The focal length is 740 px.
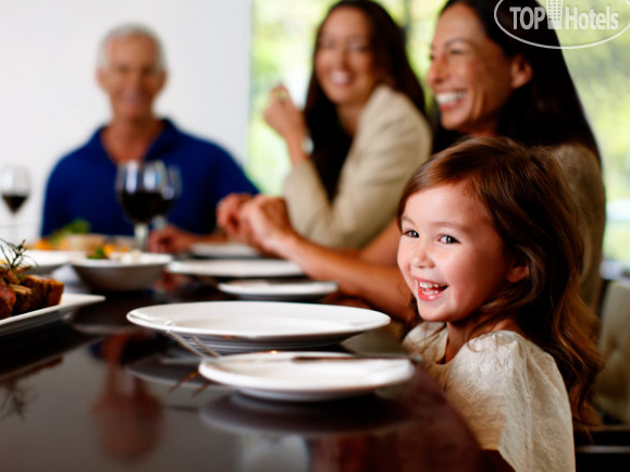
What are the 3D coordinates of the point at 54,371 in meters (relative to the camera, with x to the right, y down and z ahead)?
(-0.24, 0.13, 0.69)

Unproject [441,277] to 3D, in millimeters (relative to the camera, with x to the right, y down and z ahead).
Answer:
(175, 58, 1043)

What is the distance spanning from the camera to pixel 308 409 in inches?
22.4

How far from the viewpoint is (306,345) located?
776mm

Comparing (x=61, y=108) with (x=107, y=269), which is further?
(x=61, y=108)

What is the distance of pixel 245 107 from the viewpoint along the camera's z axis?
5164mm

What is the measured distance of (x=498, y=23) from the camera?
1.61 metres

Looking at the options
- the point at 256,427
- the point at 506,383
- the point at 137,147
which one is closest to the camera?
the point at 256,427

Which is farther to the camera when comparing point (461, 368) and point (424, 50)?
point (424, 50)

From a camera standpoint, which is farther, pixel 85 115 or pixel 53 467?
pixel 85 115

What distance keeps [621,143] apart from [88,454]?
5257 mm

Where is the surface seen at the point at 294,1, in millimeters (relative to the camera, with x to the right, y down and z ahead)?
(-142, -1603, 5067)

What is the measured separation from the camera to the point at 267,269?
5.34 ft

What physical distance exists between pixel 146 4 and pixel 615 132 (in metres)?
3.35

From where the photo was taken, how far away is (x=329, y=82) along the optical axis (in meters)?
2.68

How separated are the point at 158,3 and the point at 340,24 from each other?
294cm

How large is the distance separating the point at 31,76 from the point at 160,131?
1.87 m

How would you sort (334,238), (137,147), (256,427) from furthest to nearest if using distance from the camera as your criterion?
(137,147)
(334,238)
(256,427)

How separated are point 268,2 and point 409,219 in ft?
14.3

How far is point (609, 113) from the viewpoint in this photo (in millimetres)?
5112

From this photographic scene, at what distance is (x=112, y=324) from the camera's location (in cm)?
98

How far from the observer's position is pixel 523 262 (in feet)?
3.52

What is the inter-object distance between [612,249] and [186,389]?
5.32 meters
